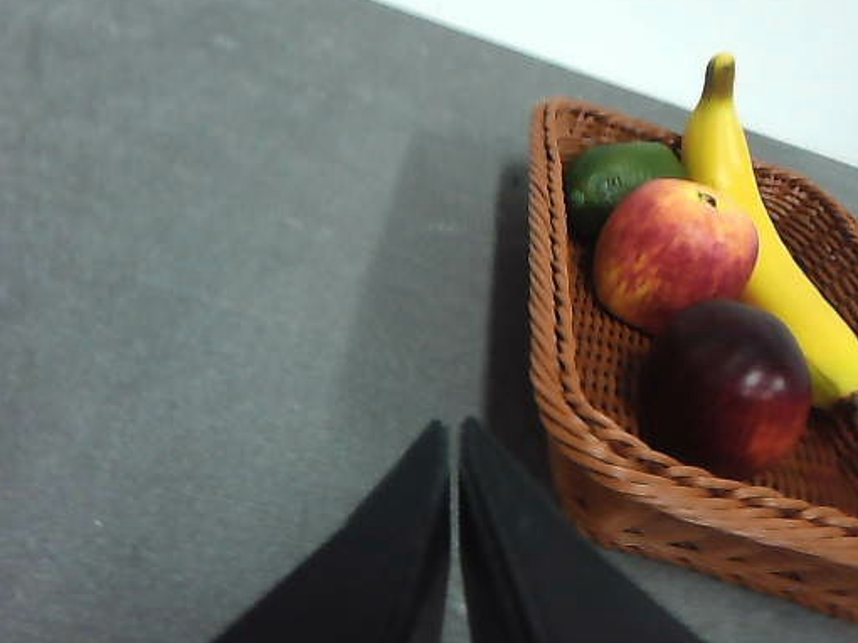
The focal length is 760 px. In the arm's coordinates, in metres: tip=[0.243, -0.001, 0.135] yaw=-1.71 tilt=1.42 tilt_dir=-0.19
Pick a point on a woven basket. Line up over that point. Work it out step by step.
Woven basket: pixel (586, 435)
Spot straight below the gripper: below the image
Offset right in the image ≈ 0.055 m
Offset up in the image ≈ 0.073 m
Image right, in the arm's axes = (cos(yaw), sin(yaw)) = (cos(-1.71), sin(-1.71)) = (-0.139, -0.990)
Image up, in the arm's axes = (-sin(yaw), cos(yaw)) = (0.990, -0.139)
Move = offset right * image right + offset up * image up = 0.055 * (-0.139, -0.990) + 0.073 * (0.990, -0.139) = (0.065, -0.065) m
New position = tip + move = (0.243, -0.001) + (0.065, -0.065) = (0.308, -0.066) m
Distance to move = sqrt(0.065^2 + (-0.065)^2) = 0.092 m
Lined up before moving (within 0.02 m)? 0.092 >= 0.02, so no
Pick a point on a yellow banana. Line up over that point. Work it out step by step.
Yellow banana: pixel (767, 256)
Spot straight below the gripper: below the image
Offset right in the image ≈ 0.179 m
Offset up in the image ≈ 0.240 m
Image right, in the arm's axes = (cos(yaw), sin(yaw)) = (cos(-1.71), sin(-1.71)) = (-0.139, -0.990)
Image up, in the arm's axes = (-sin(yaw), cos(yaw)) = (0.990, -0.139)
Move = offset right * image right + offset up * image up = 0.179 * (-0.139, -0.990) + 0.240 * (0.990, -0.139) = (0.213, -0.211) m
New position = tip + move = (0.243, -0.001) + (0.213, -0.211) = (0.456, -0.212) m
Distance to move = sqrt(0.213^2 + (-0.211)^2) = 0.300 m
Lined up before moving (within 0.02 m)? 0.300 >= 0.02, so no
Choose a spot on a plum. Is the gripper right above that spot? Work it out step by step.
Plum: pixel (730, 384)
Spot straight below the gripper: below the image
Offset right in the image ≈ 0.119 m
Offset up in the image ≈ 0.123 m
Image right, in the arm's axes = (cos(yaw), sin(yaw)) = (cos(-1.71), sin(-1.71)) = (-0.139, -0.990)
Image up, in the arm's axes = (-sin(yaw), cos(yaw)) = (0.990, -0.139)
Move = offset right * image right + offset up * image up = 0.119 * (-0.139, -0.990) + 0.123 * (0.990, -0.139) = (0.105, -0.135) m
New position = tip + move = (0.243, -0.001) + (0.105, -0.135) = (0.348, -0.136) m
Distance to move = sqrt(0.105^2 + (-0.135)^2) = 0.171 m
Lined up (within 0.02 m)? 0.171 >= 0.02, so no
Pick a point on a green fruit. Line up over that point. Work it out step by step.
Green fruit: pixel (616, 175)
Spot straight below the gripper: below the image
Offset right in the image ≈ 0.100 m
Offset up in the image ≈ 0.268 m
Image right, in the arm's axes = (cos(yaw), sin(yaw)) = (cos(-1.71), sin(-1.71)) = (-0.139, -0.990)
Image up, in the arm's axes = (-sin(yaw), cos(yaw)) = (0.990, -0.139)
Move = offset right * image right + offset up * image up = 0.100 * (-0.139, -0.990) + 0.268 * (0.990, -0.139) = (0.251, -0.136) m
New position = tip + move = (0.243, -0.001) + (0.251, -0.136) = (0.494, -0.137) m
Distance to move = sqrt(0.251^2 + (-0.136)^2) = 0.285 m
Lined up before moving (within 0.02 m)? 0.285 >= 0.02, so no
